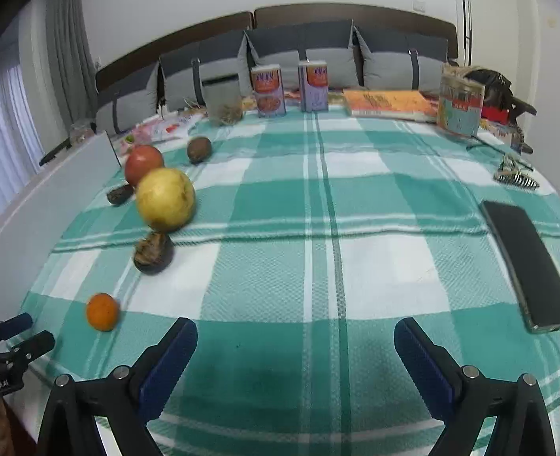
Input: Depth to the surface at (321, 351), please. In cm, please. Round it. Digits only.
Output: 13
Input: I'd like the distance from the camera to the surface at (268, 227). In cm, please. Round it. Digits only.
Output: 22
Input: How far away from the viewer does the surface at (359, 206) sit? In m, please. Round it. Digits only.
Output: 0.22
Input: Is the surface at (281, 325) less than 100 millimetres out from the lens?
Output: nope
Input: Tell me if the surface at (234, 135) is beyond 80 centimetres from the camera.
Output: nope
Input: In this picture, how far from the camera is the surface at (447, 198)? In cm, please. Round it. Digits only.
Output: 22
